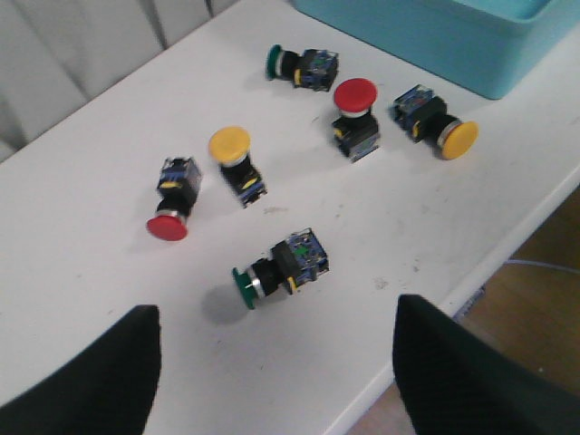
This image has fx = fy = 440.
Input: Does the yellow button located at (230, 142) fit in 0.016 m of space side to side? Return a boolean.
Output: False
